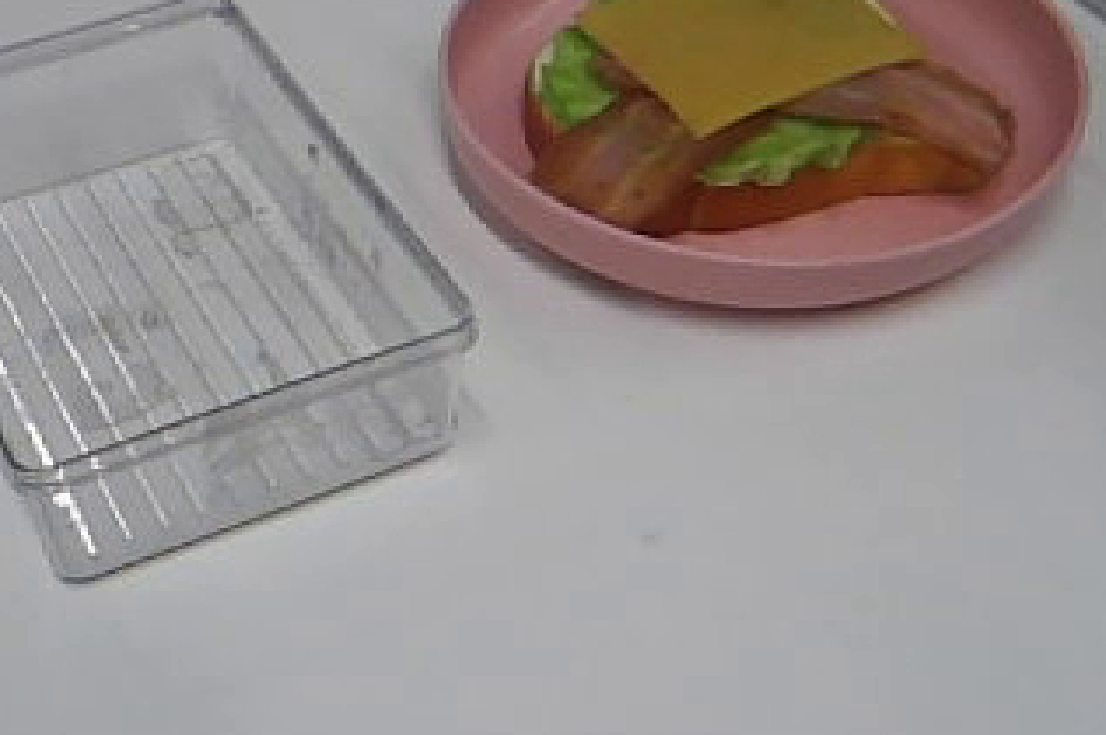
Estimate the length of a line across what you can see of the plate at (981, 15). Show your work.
True size ≈ 20.2 cm
Edge pixels: (446, 101), (1086, 101)
Apparent size = 1086 - 446 = 640 px
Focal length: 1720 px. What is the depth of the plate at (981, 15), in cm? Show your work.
Distance from the camera = focal length * true size / apparent size = 1720 * 20.2 / 640 = 54.3 cm
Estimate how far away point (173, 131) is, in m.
0.594
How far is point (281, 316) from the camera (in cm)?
53.8
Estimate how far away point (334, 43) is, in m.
0.639
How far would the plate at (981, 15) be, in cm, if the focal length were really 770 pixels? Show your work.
Distance from the camera = focal length * true size / apparent size = 770 * 20.2 / 640 = 24.3 cm
